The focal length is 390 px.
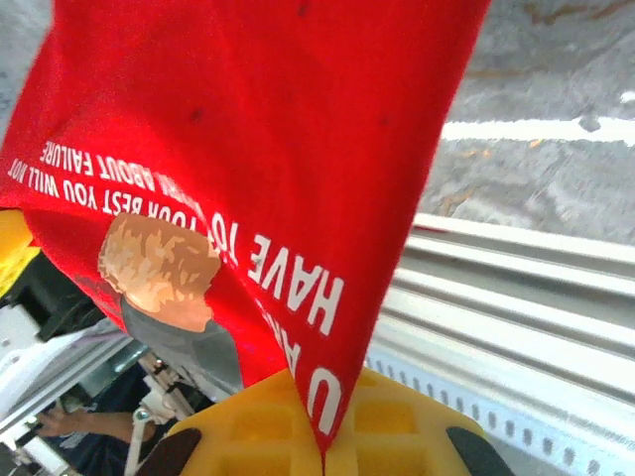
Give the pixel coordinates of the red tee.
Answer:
(258, 149)

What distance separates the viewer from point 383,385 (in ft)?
0.256

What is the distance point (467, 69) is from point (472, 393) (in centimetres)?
19.9

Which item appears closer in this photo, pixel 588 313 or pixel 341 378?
pixel 341 378

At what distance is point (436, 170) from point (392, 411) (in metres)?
0.127

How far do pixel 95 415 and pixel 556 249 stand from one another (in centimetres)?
145.9

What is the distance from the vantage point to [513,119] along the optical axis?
14.1cm

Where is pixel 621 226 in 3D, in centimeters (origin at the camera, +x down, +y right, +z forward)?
(-0.4, 10.9, 13.8)

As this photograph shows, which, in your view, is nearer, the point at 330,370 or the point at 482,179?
the point at 330,370

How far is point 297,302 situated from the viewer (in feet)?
0.257

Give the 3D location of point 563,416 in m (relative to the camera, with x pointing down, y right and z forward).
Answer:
(0.096, 0.132, 0.207)

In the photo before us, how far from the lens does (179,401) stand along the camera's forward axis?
123.0 centimetres

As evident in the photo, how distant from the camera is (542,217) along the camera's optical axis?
15.5 cm

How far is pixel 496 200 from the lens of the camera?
0.164m

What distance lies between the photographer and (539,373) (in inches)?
7.96

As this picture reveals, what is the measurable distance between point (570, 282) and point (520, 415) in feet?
0.366

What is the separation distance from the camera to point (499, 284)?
18.6 cm

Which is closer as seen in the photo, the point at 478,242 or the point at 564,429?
the point at 478,242
